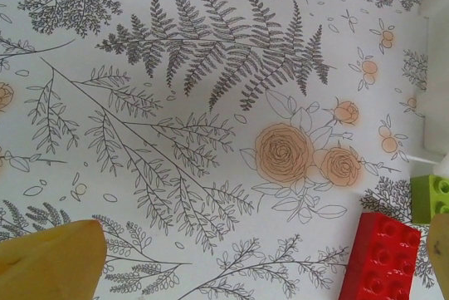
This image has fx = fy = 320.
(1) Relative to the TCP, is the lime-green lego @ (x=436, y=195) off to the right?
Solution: yes
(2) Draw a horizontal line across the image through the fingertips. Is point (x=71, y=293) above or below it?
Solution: below
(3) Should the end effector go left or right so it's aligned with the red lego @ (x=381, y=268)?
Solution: right
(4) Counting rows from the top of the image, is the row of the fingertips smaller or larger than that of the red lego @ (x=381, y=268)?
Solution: smaller
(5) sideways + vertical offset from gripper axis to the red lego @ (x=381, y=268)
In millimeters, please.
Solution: 68mm to the right, then 89mm down
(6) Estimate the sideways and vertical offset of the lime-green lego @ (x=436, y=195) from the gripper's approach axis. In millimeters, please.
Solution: 112mm to the right, then 66mm down
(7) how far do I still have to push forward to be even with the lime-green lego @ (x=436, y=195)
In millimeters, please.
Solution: ~95mm
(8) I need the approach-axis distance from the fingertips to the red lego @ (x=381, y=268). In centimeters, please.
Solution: ~5.9cm
